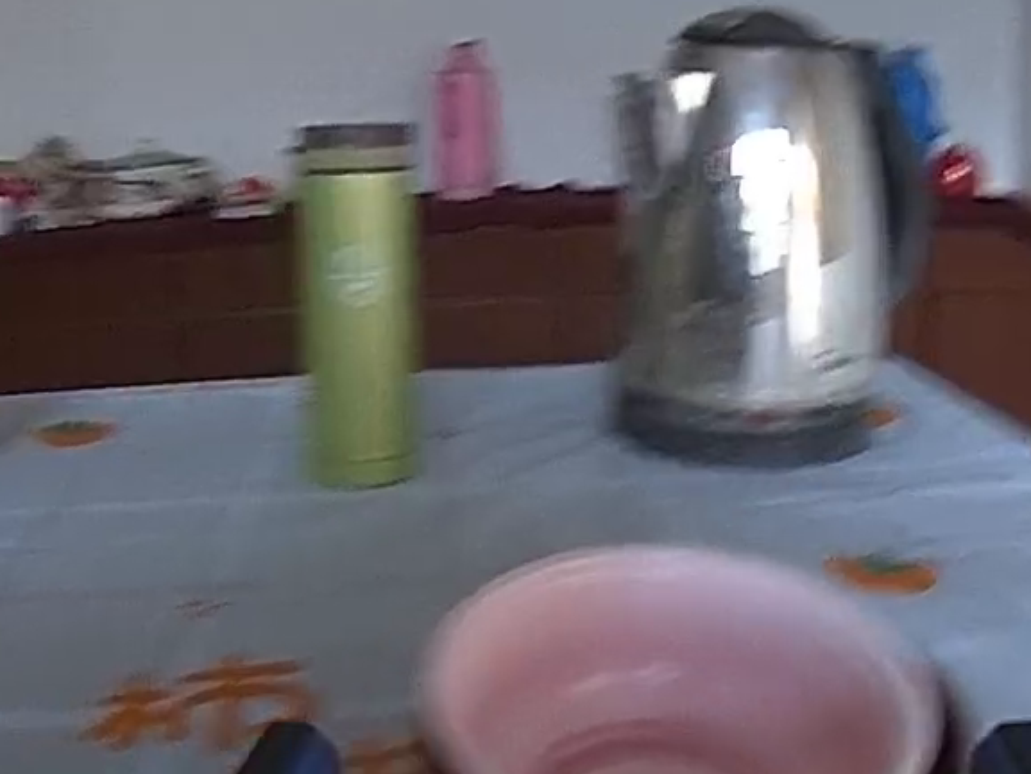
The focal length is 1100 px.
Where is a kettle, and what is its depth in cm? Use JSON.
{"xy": [772, 221], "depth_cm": 58.1}
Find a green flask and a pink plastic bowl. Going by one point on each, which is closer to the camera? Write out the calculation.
Green flask: pixel (355, 205), depth: about 51.8 cm
Pink plastic bowl: pixel (682, 715), depth: about 28.9 cm
Compare the depths: 28.9 < 51.8
Closer: pink plastic bowl
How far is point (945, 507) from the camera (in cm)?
53.8
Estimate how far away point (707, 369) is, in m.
0.599
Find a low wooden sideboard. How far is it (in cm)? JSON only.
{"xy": [136, 303], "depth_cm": 213.0}
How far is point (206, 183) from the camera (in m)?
2.319
